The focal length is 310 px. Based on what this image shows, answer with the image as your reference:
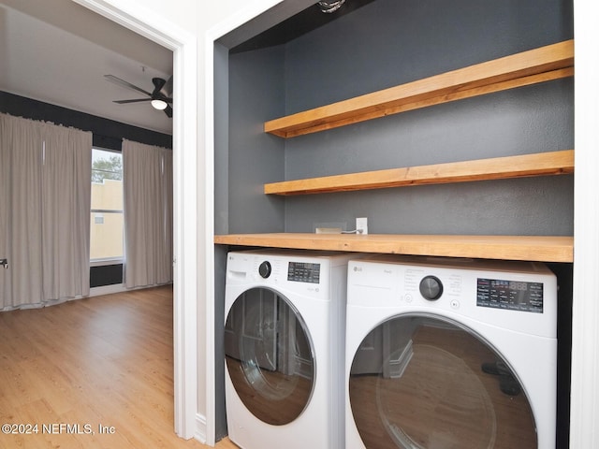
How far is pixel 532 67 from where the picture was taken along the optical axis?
1.16 meters

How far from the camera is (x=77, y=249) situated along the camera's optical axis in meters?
4.25

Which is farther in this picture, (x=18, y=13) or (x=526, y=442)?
(x=18, y=13)

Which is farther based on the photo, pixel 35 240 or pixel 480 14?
pixel 35 240

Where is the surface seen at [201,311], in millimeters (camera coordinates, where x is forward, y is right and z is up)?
(1561, -496, -444)

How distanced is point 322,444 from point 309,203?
126cm

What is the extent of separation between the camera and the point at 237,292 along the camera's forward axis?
1.41 meters

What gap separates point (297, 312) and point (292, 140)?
1.24 metres

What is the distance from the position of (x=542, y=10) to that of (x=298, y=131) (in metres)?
1.27

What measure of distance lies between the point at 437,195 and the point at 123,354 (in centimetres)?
270

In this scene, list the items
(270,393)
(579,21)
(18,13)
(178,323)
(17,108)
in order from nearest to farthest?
1. (579,21)
2. (270,393)
3. (178,323)
4. (18,13)
5. (17,108)

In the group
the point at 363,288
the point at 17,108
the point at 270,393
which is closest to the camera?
the point at 363,288

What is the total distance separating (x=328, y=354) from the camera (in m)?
1.15

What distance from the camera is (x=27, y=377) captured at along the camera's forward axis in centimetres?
217

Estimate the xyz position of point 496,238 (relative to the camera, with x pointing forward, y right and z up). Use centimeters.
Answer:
(117, 75, -5)

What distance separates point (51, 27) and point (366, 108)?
264cm

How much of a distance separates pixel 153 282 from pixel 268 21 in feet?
15.7

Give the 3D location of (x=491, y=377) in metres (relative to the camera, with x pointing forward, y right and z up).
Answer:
(0.84, 0.53, -0.42)

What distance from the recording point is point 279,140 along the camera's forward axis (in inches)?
79.7

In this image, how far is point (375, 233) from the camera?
1.71 meters

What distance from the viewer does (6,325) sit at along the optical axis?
10.6 ft

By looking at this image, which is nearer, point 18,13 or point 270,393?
point 270,393

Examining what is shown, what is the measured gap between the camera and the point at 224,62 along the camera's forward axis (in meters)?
1.56
